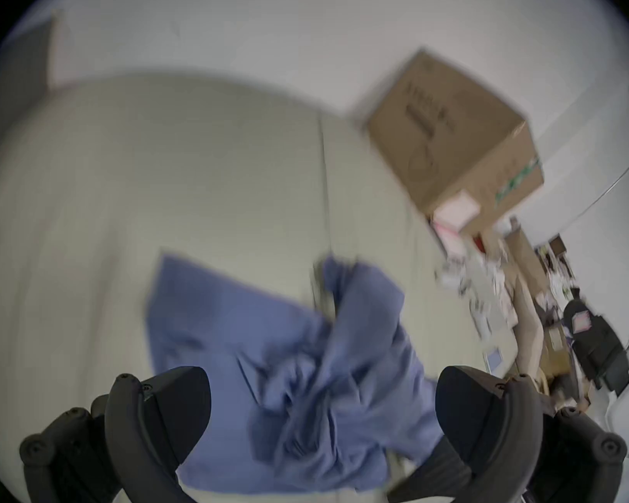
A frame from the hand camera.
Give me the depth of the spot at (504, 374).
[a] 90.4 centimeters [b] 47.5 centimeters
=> [b]
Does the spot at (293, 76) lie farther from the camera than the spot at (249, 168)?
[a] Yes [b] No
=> [a]
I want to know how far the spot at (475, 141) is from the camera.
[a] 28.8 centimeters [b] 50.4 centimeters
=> [b]
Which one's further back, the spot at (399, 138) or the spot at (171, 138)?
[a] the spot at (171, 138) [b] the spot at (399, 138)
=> [b]
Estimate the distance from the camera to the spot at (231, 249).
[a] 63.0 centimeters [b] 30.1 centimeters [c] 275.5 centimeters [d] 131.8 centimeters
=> [b]
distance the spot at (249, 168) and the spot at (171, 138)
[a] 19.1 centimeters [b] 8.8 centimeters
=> [a]
